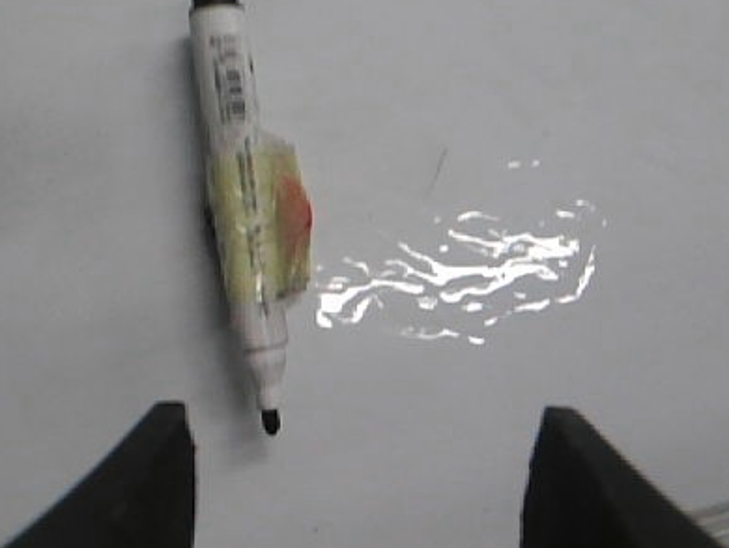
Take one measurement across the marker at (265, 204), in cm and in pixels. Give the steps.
Real size ≈ 2.7 cm
Endpoints: (213, 214), (305, 197)
Apparent size = √((305 − 213)² + (214 − 197)²) = 94 px
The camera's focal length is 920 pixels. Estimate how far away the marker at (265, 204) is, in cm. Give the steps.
Depth = focal length × real size ÷ apparent size = 920 × 2.7 ÷ 94 = 26.4 cm
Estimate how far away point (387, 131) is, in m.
0.28
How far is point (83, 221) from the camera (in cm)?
27.0
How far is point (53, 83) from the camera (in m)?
0.27
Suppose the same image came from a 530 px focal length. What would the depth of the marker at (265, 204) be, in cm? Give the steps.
Depth = focal length × real size ÷ apparent size = 530 × 2.7 ÷ 94 = 15.2 cm
